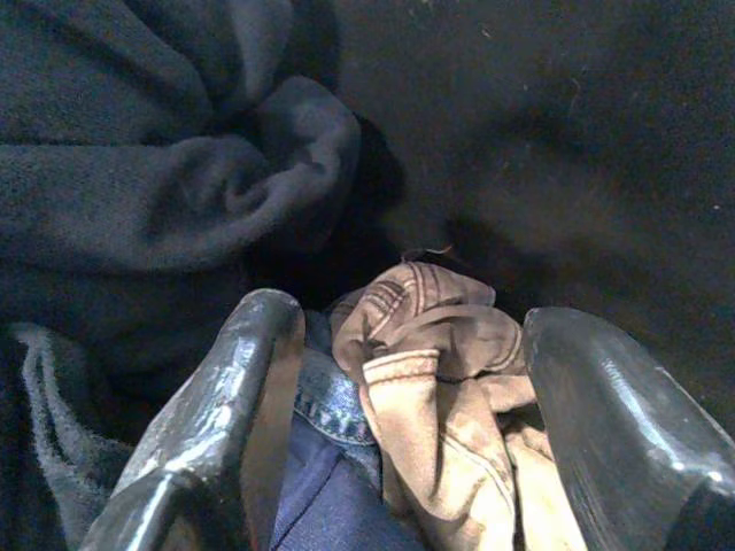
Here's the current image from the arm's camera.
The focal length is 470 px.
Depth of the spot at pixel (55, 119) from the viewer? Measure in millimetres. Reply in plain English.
The depth of the spot at pixel (55, 119) is 111 millimetres.
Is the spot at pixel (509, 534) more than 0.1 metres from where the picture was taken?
Yes
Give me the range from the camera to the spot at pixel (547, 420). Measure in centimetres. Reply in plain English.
The spot at pixel (547, 420) appears at a camera distance of 9.4 centimetres.
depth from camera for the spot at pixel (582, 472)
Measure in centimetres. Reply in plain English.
Seen from the camera, the spot at pixel (582, 472) lies at a depth of 7.6 centimetres.
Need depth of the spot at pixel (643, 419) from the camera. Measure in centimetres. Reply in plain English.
Relative to the camera, the spot at pixel (643, 419) sits at a depth of 6.2 centimetres.
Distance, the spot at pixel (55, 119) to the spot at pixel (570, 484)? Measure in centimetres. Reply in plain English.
The spot at pixel (55, 119) and the spot at pixel (570, 484) are 13.7 centimetres apart.
